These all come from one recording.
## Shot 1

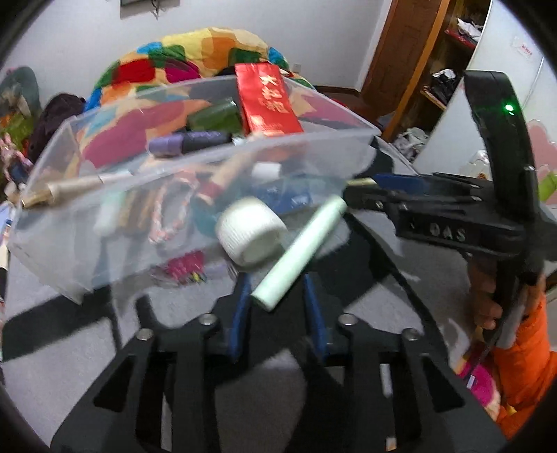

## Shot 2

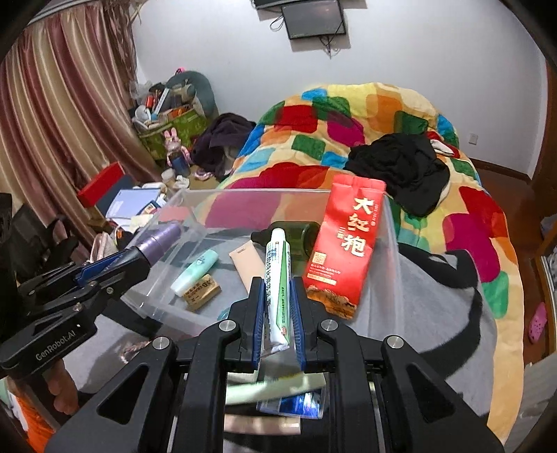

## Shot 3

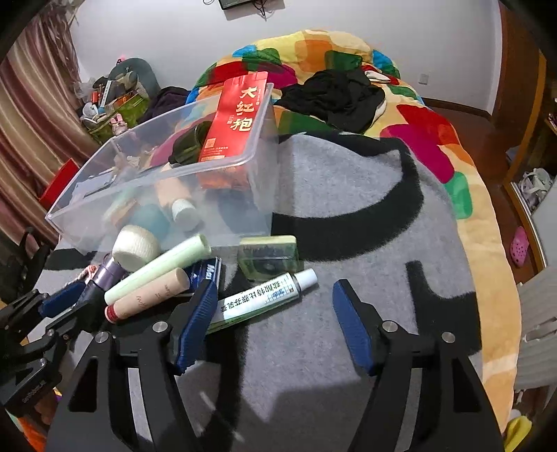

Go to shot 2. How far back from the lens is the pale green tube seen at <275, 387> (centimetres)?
12.7 centimetres.
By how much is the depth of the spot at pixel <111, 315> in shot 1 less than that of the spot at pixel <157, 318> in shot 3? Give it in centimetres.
2.8 centimetres.
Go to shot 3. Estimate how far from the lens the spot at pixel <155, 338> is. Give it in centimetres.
6.4 centimetres.
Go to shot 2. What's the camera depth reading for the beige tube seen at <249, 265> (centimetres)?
23.6 centimetres.
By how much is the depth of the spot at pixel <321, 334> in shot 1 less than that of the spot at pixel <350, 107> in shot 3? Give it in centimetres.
40.9 centimetres.
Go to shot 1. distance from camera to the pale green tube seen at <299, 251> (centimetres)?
13.2 centimetres.
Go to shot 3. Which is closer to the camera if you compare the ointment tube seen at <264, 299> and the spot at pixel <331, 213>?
The ointment tube seen at <264, 299>.
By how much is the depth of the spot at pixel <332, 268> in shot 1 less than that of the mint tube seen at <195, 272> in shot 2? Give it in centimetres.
9.1 centimetres.
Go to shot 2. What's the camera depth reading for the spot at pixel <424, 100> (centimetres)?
56.2 centimetres.
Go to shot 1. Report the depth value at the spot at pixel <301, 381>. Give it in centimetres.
9.5 centimetres.
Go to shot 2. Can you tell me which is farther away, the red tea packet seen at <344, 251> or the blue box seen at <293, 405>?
The red tea packet.
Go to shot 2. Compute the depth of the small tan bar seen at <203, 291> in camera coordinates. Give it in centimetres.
21.7 centimetres.
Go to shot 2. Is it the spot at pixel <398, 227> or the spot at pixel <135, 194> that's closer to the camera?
The spot at pixel <398, 227>.
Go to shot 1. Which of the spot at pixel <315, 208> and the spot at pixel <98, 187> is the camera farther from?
The spot at pixel <315, 208>.
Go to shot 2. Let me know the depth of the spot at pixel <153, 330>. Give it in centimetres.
19.7 centimetres.
